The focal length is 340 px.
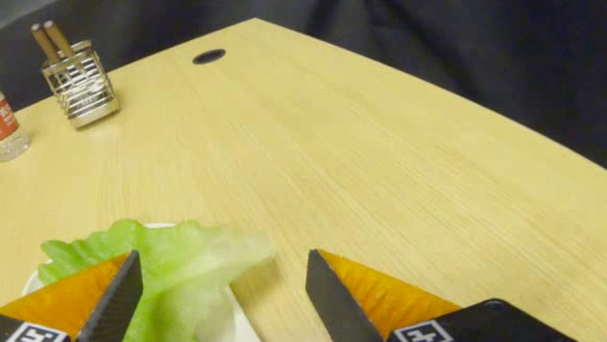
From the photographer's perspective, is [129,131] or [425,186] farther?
[129,131]

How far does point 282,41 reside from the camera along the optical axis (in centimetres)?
55.3

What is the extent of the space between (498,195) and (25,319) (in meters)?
0.256

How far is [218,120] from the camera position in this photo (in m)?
0.354

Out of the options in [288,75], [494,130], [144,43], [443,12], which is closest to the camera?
[494,130]

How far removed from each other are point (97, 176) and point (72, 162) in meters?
0.065

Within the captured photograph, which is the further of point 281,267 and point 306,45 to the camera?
point 306,45

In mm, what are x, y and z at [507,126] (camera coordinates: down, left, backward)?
(-33, -185, -263)

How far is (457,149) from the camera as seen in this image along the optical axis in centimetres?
25.3

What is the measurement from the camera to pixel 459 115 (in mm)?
290

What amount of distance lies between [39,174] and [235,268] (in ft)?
0.981

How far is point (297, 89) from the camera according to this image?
388 mm

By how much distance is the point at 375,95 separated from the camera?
1.137 ft

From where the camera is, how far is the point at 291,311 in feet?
0.544

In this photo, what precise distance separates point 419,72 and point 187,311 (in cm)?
82.2

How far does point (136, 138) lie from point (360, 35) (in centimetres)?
74.0

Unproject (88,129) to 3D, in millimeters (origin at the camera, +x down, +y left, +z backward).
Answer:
(-53, 285, -388)

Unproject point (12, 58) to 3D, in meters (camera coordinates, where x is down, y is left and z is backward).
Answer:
(-0.264, 0.663, -0.527)

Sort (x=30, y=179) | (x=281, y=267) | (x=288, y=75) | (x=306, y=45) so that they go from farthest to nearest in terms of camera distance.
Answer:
(x=306, y=45) → (x=288, y=75) → (x=30, y=179) → (x=281, y=267)

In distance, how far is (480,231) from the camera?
0.186 meters

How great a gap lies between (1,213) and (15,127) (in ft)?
0.585

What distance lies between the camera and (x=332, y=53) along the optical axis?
0.470 m

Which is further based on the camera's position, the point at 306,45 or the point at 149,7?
the point at 149,7
